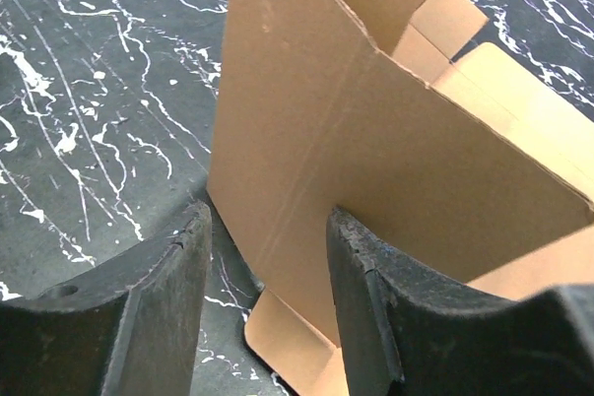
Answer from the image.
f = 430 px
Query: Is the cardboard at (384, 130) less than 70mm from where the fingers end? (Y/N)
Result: Y
